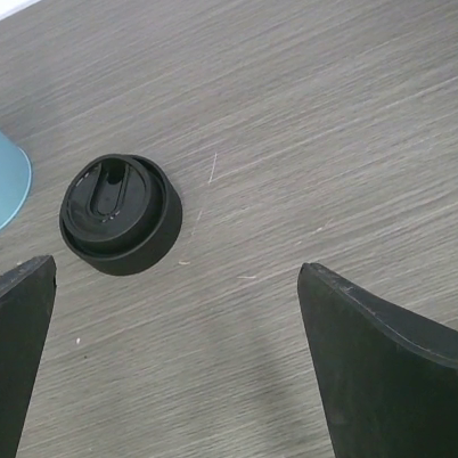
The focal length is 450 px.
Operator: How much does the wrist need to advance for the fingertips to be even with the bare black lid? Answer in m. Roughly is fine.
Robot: 0.12
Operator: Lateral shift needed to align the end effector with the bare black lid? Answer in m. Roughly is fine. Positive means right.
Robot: -0.04
